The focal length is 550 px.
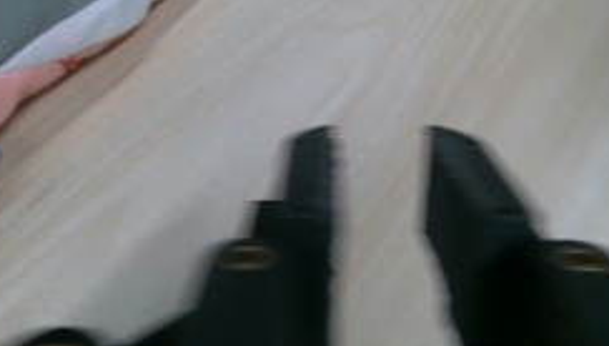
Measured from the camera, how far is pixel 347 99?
190 mm

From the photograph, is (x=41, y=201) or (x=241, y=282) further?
(x=41, y=201)

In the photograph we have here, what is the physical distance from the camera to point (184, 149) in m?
0.181

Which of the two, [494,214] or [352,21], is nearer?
[494,214]

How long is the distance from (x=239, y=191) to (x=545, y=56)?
126mm

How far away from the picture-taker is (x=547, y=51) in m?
0.202

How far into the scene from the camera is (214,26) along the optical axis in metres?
0.198

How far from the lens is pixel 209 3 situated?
0.661ft

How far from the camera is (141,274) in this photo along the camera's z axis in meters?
0.166

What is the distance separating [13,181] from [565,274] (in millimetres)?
163

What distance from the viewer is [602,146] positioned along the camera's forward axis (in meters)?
0.188

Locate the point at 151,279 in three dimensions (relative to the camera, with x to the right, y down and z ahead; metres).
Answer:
(-0.045, 0.031, 0.166)

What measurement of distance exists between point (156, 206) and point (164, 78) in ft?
0.151

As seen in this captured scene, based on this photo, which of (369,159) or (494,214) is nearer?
(494,214)

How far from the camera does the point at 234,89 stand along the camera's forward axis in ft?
0.621

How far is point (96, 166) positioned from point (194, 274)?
48 mm

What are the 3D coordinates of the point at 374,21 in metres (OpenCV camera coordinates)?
(0.027, -0.058, 0.203)

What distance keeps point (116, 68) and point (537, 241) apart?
15.7cm

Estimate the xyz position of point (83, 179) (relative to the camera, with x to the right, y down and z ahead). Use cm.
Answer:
(-6.9, 0.2, 17.6)

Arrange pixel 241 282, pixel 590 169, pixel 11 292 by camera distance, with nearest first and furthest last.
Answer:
pixel 241 282
pixel 11 292
pixel 590 169

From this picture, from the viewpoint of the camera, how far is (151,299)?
16.4 centimetres

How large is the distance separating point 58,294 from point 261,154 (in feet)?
0.238

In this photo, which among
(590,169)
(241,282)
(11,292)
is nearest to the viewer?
(241,282)
